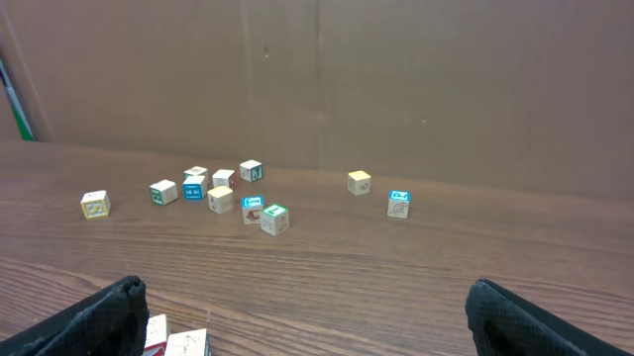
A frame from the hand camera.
1. If the cream cube at pixel x=95, y=202 were pulled directly toward the white cube at pixel x=273, y=217, would it move to the right or left in the image?
Right.
2. If I put my fingers on the right side of the white cube at pixel x=273, y=217, from the camera's view, are they between the white cube at pixel x=273, y=217 and the cream cube at pixel x=95, y=202?
No.
